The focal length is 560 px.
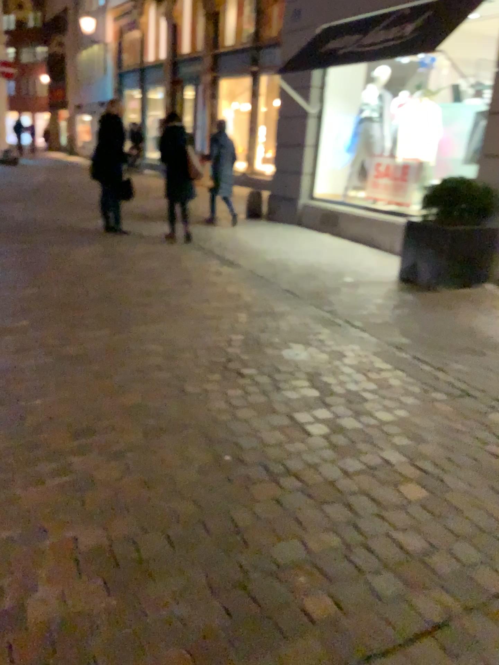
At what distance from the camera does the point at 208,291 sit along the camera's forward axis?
4.73 m

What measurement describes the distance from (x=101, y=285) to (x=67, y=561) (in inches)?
124

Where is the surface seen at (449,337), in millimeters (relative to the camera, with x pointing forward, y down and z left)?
(4102, 92, -1472)

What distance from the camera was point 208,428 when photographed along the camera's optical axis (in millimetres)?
2502

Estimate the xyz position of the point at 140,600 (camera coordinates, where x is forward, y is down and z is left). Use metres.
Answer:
(1.57, 0.77, 0.30)

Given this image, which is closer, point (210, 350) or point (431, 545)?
point (431, 545)

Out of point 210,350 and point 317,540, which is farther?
point 210,350

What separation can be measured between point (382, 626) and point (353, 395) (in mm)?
1563

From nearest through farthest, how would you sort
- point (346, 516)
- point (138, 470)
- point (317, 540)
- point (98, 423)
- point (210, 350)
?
point (317, 540) → point (346, 516) → point (138, 470) → point (98, 423) → point (210, 350)

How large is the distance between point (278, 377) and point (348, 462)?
89 centimetres

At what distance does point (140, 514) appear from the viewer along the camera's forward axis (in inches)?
75.3

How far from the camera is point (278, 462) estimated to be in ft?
7.50

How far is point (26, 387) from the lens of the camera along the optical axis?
9.20ft

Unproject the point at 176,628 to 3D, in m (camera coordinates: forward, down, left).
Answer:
(1.49, 0.80, 0.19)

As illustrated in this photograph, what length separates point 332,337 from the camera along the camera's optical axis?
3.90 m

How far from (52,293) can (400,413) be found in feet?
9.18

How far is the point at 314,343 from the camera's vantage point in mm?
3760

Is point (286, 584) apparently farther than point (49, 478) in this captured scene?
No

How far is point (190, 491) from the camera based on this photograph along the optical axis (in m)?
2.06

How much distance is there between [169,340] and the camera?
3.54 metres

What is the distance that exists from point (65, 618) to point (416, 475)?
4.66 ft

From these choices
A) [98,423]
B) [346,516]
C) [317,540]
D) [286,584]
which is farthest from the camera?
[98,423]

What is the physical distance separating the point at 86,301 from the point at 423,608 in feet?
10.7
